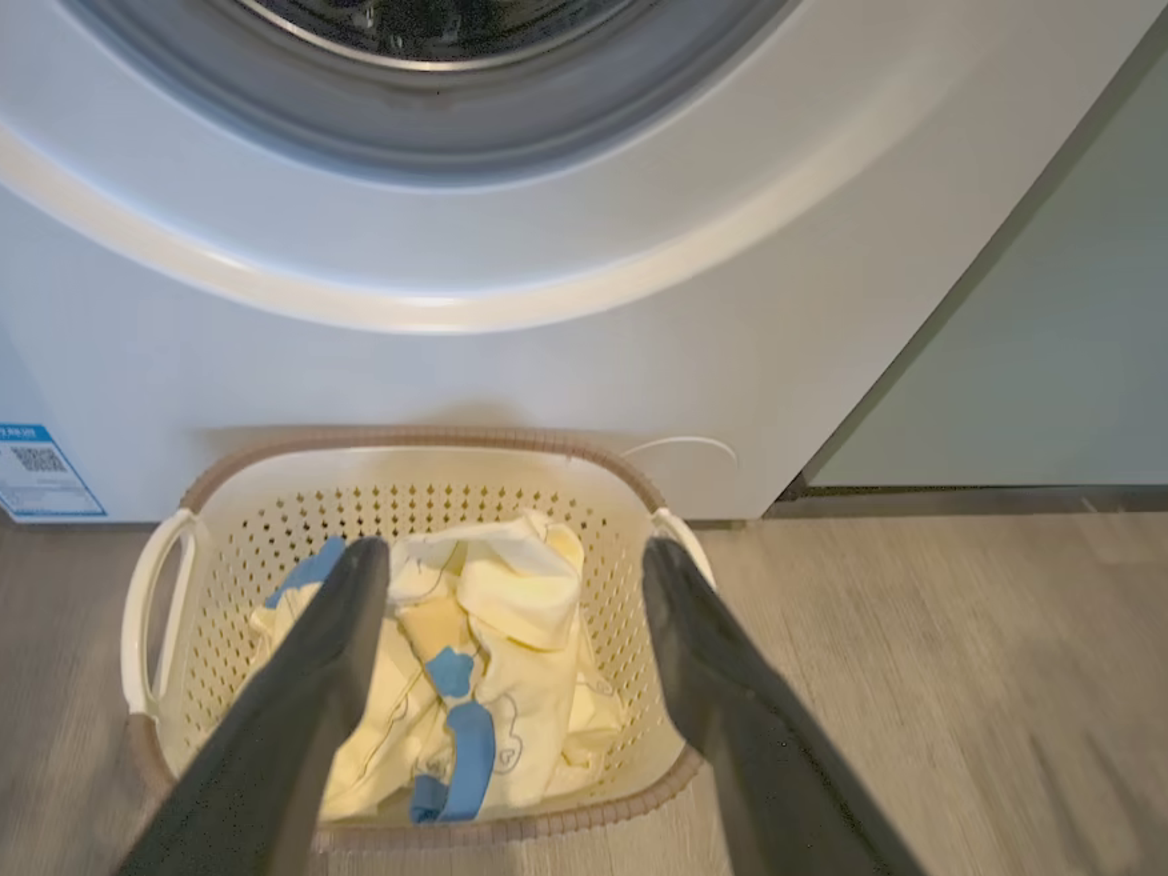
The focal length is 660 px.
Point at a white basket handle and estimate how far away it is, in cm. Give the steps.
Location: (180, 531)
Opposite edges: (130, 709), (176, 512)
Apparent span = sqrt((176 - 130)^2 + (709 - 512)^2) = 202 px
Real span ≈ 10.3 cm
Depth = focal length * real span / apparent span = 660 * 10.3 / 202 = 33.7 cm
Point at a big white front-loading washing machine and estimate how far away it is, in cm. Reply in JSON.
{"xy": [216, 222], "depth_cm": 30.8}
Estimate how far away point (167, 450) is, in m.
0.42
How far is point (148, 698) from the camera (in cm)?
30.6
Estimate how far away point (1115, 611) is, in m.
0.60
